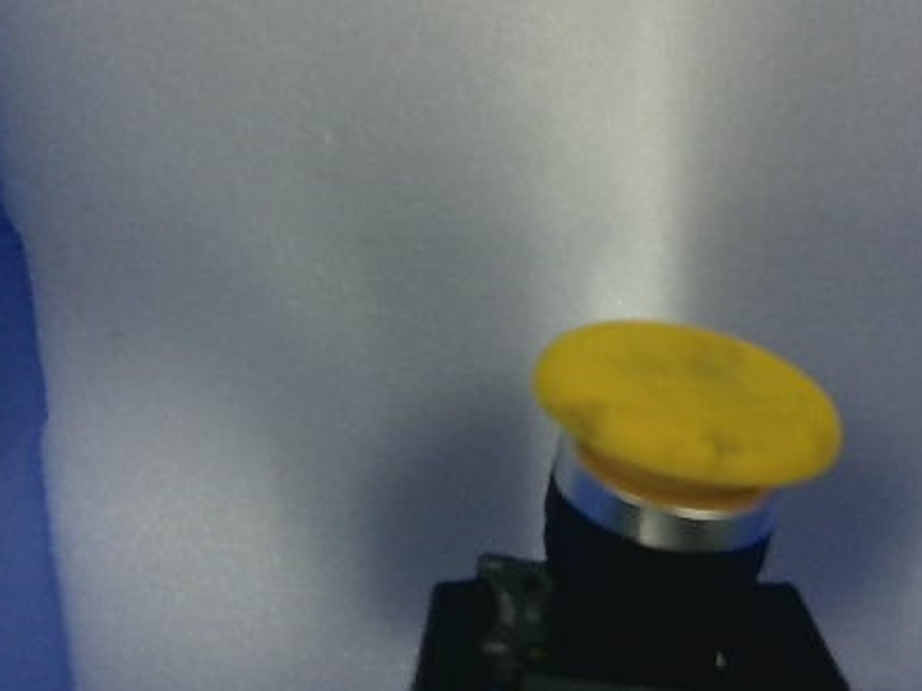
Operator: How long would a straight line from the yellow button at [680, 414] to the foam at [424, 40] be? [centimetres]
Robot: About 6.7 centimetres.
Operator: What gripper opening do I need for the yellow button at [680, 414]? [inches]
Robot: 1.6 inches, roughly.
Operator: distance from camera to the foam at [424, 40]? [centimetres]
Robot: It's about 16.0 centimetres away.
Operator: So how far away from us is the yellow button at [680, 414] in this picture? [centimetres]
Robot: 14.1 centimetres.
